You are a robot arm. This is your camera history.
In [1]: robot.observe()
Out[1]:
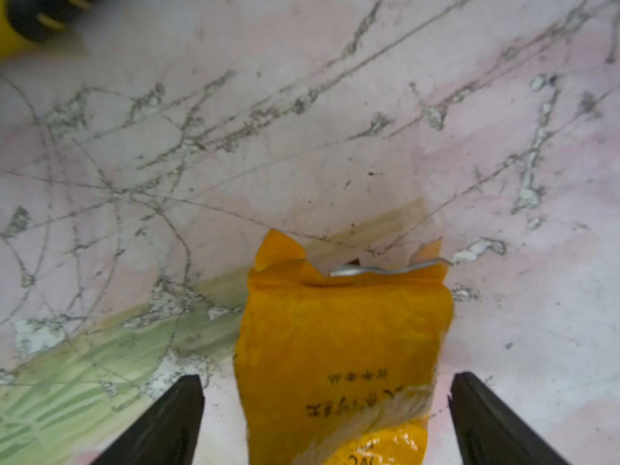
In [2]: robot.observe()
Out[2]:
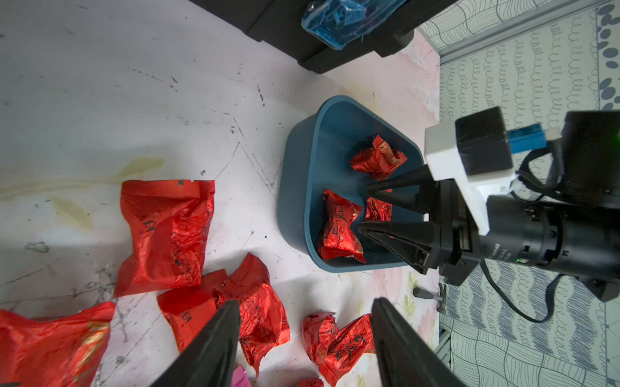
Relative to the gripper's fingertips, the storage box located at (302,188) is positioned 0.3 cm left, 0.2 cm up and 11.0 cm forward.
